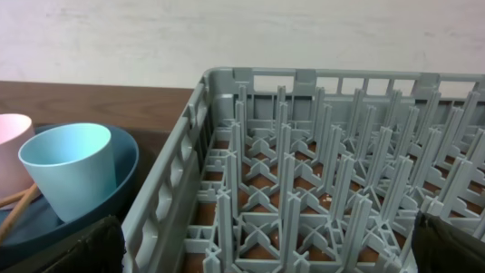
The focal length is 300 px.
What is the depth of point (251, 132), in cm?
44.5
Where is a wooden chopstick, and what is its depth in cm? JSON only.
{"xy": [8, 220], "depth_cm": 23.9}
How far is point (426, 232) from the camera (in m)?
0.082
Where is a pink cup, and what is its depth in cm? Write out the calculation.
Position in the image: (3, 131)
Edges: (4, 114), (4, 197)
Size in the image = 197 - 114 = 83 px
Physical size ~ 8.7 cm
Depth = focal length * physical size / size in the image = 300 * 8.7 / 83 = 31.4 cm
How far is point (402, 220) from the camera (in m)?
0.294
